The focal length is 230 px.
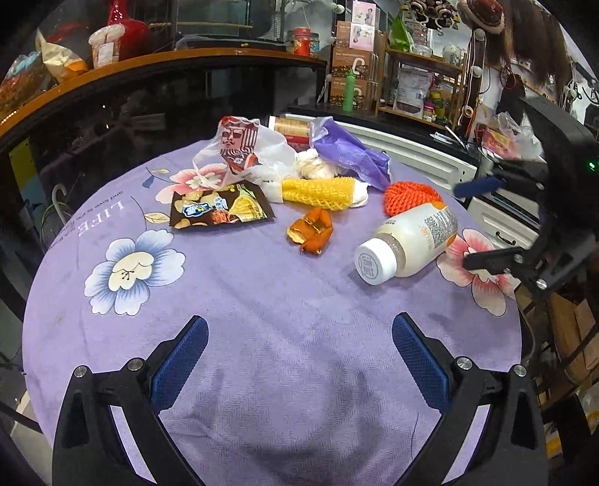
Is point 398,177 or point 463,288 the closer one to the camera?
point 463,288

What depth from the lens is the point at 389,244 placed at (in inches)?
7.64

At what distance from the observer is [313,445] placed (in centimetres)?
11.2

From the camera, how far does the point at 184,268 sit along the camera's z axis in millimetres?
219

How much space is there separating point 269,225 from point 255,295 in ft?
0.344

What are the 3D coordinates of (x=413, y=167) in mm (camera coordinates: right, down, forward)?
(414, -306, 730)

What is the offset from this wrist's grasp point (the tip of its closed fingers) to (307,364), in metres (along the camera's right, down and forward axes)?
(0.006, 0.051, 0.027)

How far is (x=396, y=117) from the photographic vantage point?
32.74 inches

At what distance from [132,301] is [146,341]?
0.172ft

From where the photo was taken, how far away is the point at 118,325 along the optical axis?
0.160m

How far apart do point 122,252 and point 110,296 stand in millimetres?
72

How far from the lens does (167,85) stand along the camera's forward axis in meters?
1.306

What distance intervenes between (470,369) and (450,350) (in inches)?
5.47

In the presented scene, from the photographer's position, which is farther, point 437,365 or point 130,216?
point 130,216

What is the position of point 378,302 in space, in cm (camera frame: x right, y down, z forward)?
(7.3, 4.8, 20.2)

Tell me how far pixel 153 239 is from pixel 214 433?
0.237 meters

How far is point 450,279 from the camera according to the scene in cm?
22.5

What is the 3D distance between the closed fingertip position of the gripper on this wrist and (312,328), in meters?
0.059

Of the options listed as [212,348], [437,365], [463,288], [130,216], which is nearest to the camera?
[437,365]

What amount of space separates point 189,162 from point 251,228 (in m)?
0.291

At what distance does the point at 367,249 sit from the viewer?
7.65 inches

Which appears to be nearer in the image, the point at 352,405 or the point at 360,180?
the point at 352,405

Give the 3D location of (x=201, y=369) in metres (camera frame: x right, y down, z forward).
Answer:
(-0.075, 0.091, 0.147)

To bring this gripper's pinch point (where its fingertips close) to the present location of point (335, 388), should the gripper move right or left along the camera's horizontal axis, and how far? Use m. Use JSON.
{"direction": "right", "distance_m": 0.026}

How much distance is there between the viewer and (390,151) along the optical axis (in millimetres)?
740

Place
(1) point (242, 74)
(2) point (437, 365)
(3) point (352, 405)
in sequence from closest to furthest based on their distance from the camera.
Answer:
(2) point (437, 365), (3) point (352, 405), (1) point (242, 74)

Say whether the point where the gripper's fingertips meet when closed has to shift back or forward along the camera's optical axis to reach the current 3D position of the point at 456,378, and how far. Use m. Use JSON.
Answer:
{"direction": "back", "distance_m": 0.073}
